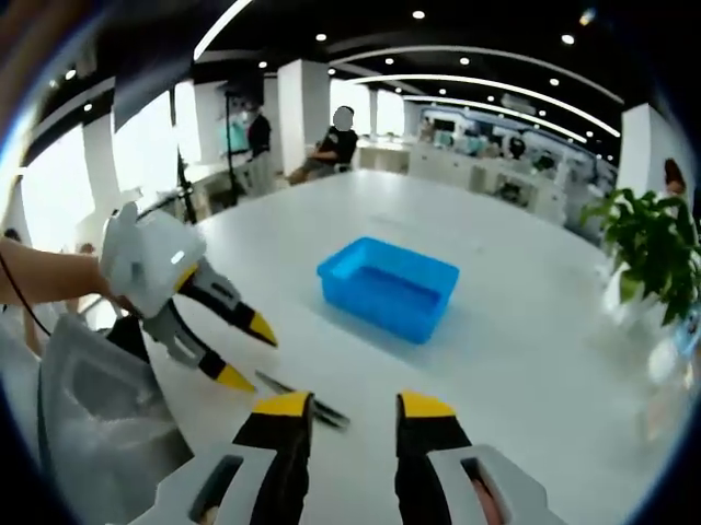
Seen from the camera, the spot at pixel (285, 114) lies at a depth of 10 feet.
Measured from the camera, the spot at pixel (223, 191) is 7 feet away.
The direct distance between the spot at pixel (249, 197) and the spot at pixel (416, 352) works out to 8 feet.
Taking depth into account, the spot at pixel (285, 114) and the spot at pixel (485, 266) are 13 feet apart.
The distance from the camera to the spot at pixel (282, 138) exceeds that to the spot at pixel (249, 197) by 4 feet.
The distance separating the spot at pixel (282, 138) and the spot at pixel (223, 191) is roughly 6 feet.
